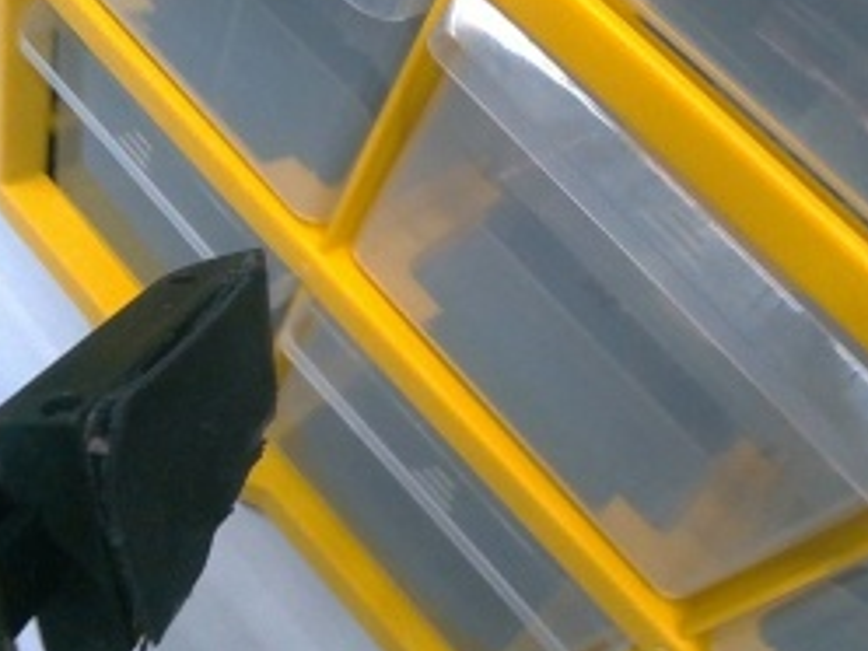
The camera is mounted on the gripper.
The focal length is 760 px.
(1) quick check: the drawer at 694,404 or the organizer at 498,596 closer to cam?
Solution: drawer
(2) What would the drawer at 694,404 measure tip to tip? (Unit: mm)
Solution: 110
